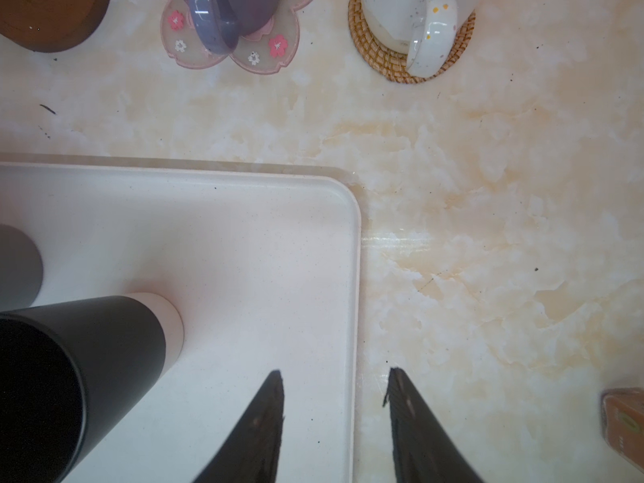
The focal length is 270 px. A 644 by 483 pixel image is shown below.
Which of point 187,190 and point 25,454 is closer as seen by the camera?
point 25,454

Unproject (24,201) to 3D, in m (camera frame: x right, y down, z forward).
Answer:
(-0.255, -0.032, 0.242)

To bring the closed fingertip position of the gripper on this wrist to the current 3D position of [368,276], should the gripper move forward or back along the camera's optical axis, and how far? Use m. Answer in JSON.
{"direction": "forward", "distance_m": 0.136}

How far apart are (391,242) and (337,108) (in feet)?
0.39

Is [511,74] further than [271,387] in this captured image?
Yes

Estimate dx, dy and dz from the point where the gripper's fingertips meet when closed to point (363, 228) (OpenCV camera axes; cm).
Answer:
(3.2, -5.9, 13.6)

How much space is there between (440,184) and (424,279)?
0.08 meters

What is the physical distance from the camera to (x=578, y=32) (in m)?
0.22

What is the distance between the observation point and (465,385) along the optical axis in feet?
0.76

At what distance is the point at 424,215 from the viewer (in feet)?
0.76

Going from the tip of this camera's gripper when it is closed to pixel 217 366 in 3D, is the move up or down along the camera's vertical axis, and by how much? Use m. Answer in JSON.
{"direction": "down", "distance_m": 0.051}

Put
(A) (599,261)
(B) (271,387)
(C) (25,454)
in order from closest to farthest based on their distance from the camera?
(B) (271,387) < (C) (25,454) < (A) (599,261)

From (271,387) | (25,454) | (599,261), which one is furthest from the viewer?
(599,261)

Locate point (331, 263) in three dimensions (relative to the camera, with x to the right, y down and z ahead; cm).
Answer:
(0.8, 1.7, 23.2)

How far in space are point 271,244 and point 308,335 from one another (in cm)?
7.9

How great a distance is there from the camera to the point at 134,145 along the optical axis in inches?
9.47

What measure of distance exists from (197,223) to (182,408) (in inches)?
5.77

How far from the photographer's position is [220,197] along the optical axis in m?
0.24

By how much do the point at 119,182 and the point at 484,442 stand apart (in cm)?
37.6

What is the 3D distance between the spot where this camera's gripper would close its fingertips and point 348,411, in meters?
0.16

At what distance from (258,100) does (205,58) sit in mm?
58

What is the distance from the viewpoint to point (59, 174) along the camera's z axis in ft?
0.79

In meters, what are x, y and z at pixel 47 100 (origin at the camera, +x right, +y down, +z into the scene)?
(-0.240, -0.115, 0.244)

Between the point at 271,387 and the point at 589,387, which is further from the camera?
the point at 589,387

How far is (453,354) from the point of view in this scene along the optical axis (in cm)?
23.0

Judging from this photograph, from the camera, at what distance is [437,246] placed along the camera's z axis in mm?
230

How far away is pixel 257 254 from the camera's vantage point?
0.23 metres
